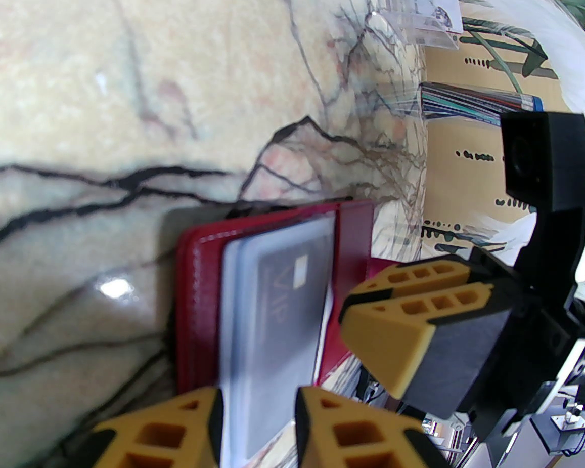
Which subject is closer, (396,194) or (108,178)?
(108,178)

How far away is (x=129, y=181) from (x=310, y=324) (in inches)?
3.79

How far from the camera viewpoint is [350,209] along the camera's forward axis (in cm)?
16.6

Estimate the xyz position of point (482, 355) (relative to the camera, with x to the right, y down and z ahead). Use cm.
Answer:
(7.8, 4.8, 11.2)

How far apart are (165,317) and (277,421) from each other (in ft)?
0.257

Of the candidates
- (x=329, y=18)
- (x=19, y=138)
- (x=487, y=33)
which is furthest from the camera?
(x=487, y=33)

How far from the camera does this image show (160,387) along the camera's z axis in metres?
0.080

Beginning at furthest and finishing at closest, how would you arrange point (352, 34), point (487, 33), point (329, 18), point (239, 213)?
point (487, 33)
point (352, 34)
point (329, 18)
point (239, 213)

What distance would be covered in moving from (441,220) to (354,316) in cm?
57.9

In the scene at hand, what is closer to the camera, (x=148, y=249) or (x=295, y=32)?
(x=148, y=249)

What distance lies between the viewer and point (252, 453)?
0.110m

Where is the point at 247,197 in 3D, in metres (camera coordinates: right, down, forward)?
(-0.014, -0.011, 0.103)

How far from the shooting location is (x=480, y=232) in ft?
1.983

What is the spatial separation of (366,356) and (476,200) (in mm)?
587

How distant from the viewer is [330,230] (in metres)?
0.140

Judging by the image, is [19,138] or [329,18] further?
[329,18]

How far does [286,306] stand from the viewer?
114 mm

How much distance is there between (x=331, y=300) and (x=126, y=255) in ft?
0.359

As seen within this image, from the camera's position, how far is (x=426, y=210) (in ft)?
2.107

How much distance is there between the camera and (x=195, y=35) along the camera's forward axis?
71mm

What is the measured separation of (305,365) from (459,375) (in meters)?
0.068

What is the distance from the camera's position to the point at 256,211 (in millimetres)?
108

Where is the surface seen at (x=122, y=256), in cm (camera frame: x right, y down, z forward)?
(-3.6, 0.5, 6.5)
